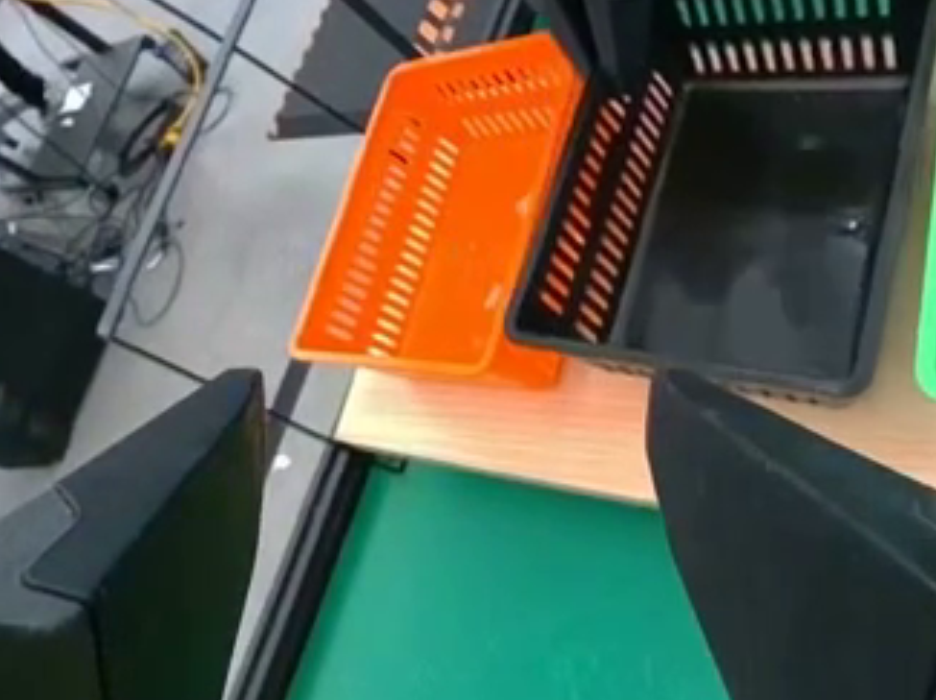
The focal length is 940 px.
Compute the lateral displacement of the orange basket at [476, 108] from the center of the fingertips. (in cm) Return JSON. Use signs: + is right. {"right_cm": 3.8}
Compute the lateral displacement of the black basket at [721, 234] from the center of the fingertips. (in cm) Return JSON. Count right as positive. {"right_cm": 12.1}
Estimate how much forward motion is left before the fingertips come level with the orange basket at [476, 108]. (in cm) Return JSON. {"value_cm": 34.8}
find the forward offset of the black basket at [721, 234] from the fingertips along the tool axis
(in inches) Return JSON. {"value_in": 9.4}
